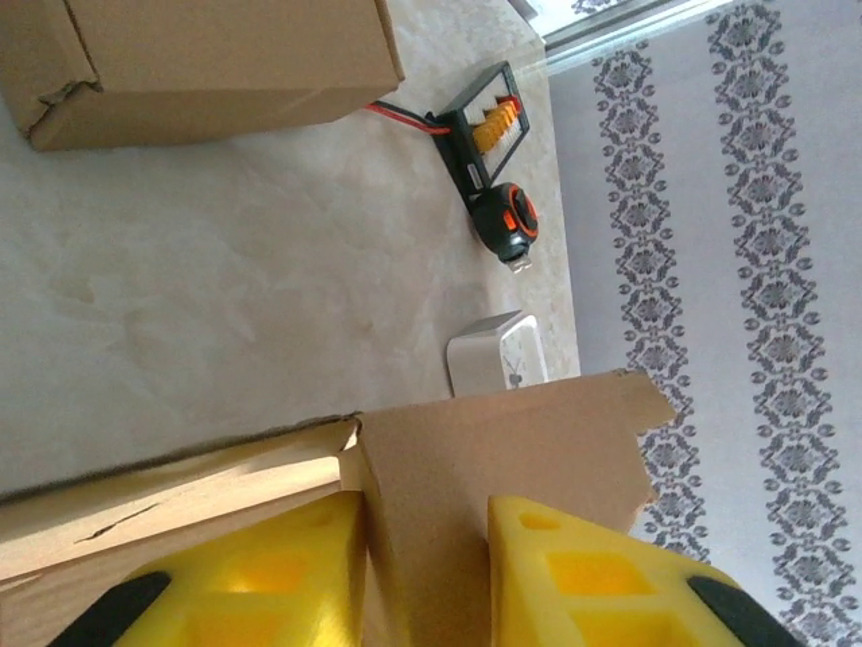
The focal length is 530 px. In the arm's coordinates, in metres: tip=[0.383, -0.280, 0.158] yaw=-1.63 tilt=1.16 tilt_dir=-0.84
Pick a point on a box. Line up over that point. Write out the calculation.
Box: at (97, 73)
Going straight down, the gripper lands at: (426, 521)
Error right in the image ≈ -0.030 m
Error up in the image ≈ 0.112 m
Image right, in the arm's axes = (cos(yaw), sin(yaw)) = (cos(-1.63), sin(-1.63)) = (-0.059, -0.998)
Image up, in the arm's axes = (-sin(yaw), cos(yaw)) = (0.998, -0.059)
Move = error right × image right + error up × image up = -0.030 × (-0.059, -0.998) + 0.112 × (0.998, -0.059) = (0.114, 0.023) m
New position = tip + move = (0.383, -0.280) + (0.114, 0.023) = (0.497, -0.257) m
Length of the move = √(0.114² + 0.023²) = 0.116 m
Already lined up (within 0.02 m)? 0.116 ≥ 0.02, so no
